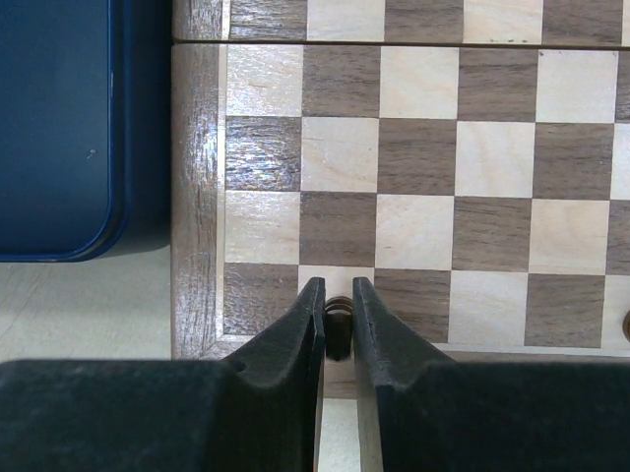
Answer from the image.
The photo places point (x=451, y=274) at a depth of 167 mm.
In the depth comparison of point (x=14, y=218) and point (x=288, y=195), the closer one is point (x=288, y=195).
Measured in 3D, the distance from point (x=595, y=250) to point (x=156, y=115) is 179 mm.
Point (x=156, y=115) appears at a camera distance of 167 mm.
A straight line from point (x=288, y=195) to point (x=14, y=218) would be 138 mm long.
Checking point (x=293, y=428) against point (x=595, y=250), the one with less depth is point (x=293, y=428).
